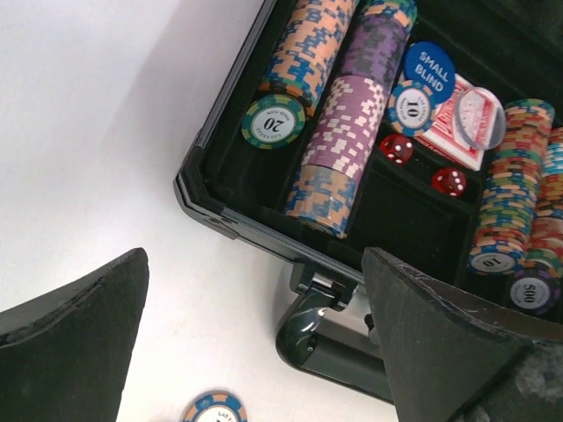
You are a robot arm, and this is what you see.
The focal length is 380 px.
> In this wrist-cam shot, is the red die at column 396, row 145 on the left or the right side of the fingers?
right
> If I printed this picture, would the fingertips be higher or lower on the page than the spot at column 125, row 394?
higher
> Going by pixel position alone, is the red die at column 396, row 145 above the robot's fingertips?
yes
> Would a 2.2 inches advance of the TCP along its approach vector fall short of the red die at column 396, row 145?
yes
